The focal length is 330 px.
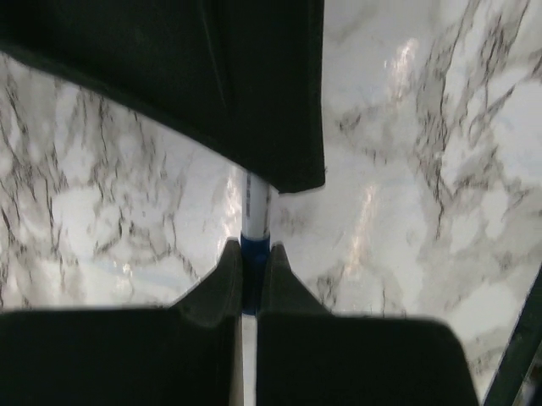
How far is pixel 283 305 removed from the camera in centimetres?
7.8

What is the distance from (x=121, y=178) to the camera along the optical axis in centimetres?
18.1

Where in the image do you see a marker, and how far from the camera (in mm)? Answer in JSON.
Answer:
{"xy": [256, 207], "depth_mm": 109}

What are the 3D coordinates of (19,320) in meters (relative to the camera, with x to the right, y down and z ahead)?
(-0.025, 0.011, 0.033)

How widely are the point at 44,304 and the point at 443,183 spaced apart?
0.797 ft

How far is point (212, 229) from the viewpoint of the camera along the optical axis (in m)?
0.19

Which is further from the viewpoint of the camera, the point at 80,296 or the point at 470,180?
the point at 80,296

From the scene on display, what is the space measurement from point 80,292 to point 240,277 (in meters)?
0.15

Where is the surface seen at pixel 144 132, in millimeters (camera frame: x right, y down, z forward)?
(-68, -40, 175)

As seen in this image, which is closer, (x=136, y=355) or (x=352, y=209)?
(x=136, y=355)

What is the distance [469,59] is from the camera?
6.34 inches

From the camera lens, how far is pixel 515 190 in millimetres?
174

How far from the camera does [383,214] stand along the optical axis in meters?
0.18

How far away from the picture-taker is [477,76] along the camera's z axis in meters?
0.16

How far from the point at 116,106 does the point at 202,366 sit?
0.16 meters

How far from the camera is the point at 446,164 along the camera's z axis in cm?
17.3

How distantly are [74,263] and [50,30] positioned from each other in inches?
6.42

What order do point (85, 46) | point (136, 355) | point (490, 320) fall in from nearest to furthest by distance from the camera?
point (136, 355)
point (85, 46)
point (490, 320)
